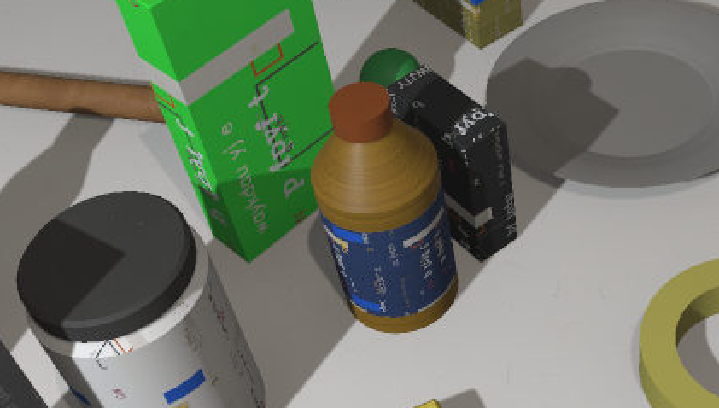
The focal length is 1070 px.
Compute the depth of the plate near (634, 93) in camera coordinates. Give it in inches.
27.1
What is the direct line distance between the plate near (634, 93) and the spot at pixel (122, 53)? Give it in inches.
15.1
What distance separates the spot at pixel (122, 53) from the camera? Give it in inches.
32.4
Please determine how far apart the spot at pixel (120, 103) and the spot at pixel (272, 222) are. Give it in inches.
6.7
Let me check the distance from the spot at pixel (164, 72) to the spot at pixel (250, 34). Give it in inches.
1.9
What's farther from the viewpoint: the spot at pixel (120, 103) or the spot at pixel (689, 273)?
spot at pixel (120, 103)
